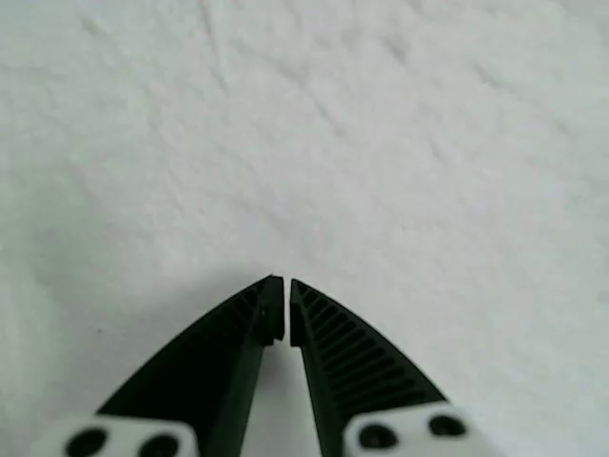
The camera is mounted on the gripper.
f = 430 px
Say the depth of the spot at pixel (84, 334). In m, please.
0.153m
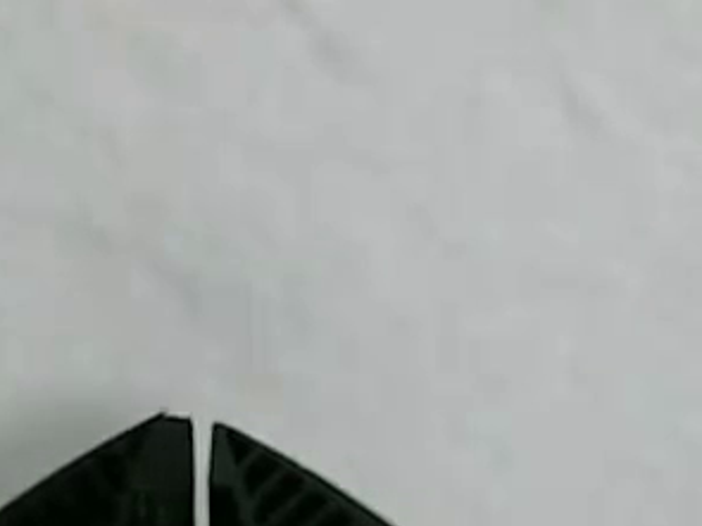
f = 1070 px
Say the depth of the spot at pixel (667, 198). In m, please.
0.145m
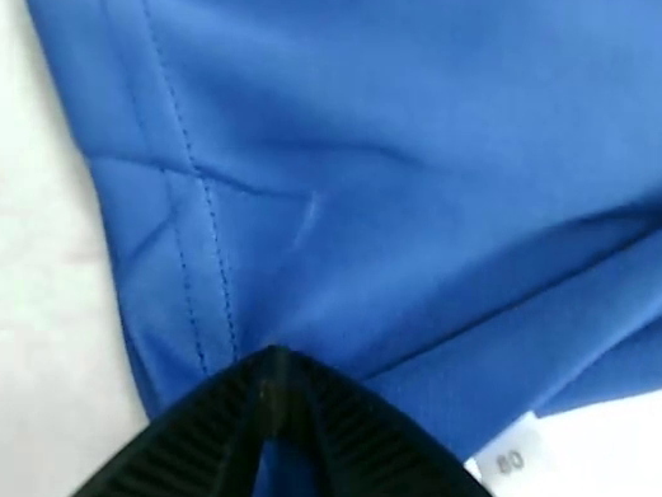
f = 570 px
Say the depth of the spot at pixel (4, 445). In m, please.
0.135m
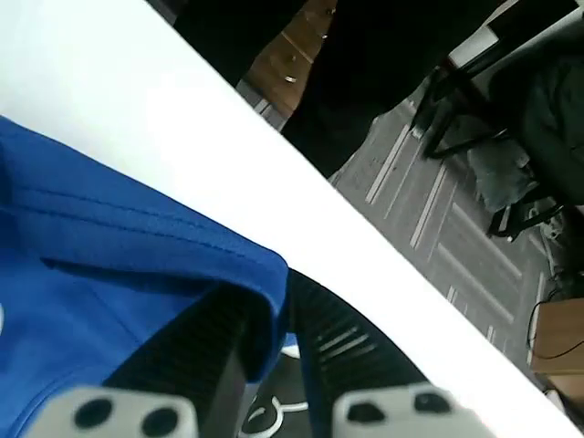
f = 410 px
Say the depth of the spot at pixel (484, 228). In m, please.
1.744m
